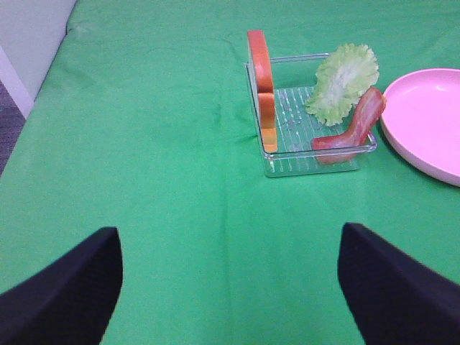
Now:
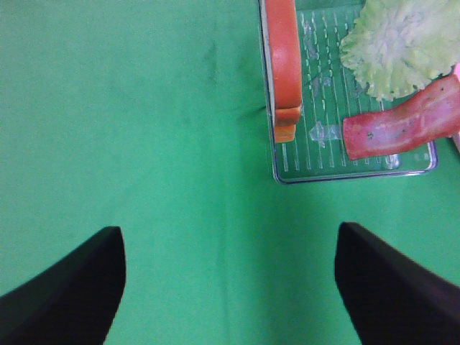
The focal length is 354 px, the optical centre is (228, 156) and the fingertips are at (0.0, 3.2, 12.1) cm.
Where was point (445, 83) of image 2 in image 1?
[368, 92]
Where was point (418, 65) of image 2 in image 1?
[352, 93]
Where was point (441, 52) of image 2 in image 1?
[363, 83]
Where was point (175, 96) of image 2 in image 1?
[191, 132]
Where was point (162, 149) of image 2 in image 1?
[180, 161]
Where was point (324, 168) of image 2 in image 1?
[302, 170]
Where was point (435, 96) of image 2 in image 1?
[364, 103]
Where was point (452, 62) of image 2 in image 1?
[370, 85]
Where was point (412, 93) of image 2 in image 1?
[352, 109]
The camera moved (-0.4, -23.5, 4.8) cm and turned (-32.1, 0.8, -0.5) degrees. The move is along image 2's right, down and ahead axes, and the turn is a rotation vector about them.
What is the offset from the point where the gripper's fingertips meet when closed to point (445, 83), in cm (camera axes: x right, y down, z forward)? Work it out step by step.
Match in image 1: (368, 92)
Lens distortion: small
Without the rotation = (368, 92) rotated by (32.1, -0.8, 0.5) degrees = (409, -163)
Disparity in y = -163 − 83 = -246 px
Pixels from centre = -163 − 156 = -319 px
Depth = (focal length × move down − pixels from centre × move ahead) ÷ disparity = (354 × (-23.5) − (-319) × 4.8) ÷ (-246) = (-8319 − (-1531.2)) ÷ (-246) = -6787.8 ÷ (-246) = 27.6 cm
Right of the camera ≈ 16.7 cm
Down from the camera ≈ -5.7 cm
From the fingertips = (right, down, depth) − fingertips = (16.7, -5.7, 27.6) − (0.0, 3.2, 12.1) = (16.7, -8.9, 15.5) cm
If I closed now, would that point be between the fingertips? no
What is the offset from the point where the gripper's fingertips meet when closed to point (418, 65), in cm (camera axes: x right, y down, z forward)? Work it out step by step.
Match in image 1: (352, 93)
Lens distortion: small
Without the rotation = (352, 93) rotated by (32.1, -0.8, 0.5) degrees = (388, -162)
Disparity in y = -162 − 65 = -227 px
Pixels from centre = -162 − 156 = -318 px
Depth = (focal length × move down − pixels from centre × move ahead) ÷ disparity = (354 × (-23.5) − (-318) × 4.8) ÷ (-227) = (-8319 − (-1526.4)) ÷ (-227) = -6792.6 ÷ (-227) = 29.9 cm
Right of the camera = (x − centre x) × depth ÷ focal length = (418 − 228) × 29.9 ÷ 354 = 16.0 cm
Down from the camera = (y − centre y) × depth ÷ focal length = (65 − 156) × 29.9 ÷ 354 = -7.7 cm
From the fingertips = (right, down, depth) − fingertips = (16.0, -7.7, 29.9) − (0.0, 3.2, 12.1) = (16.0, -10.9, 17.8) cm
If I closed now, would that point be between the fingertips? no
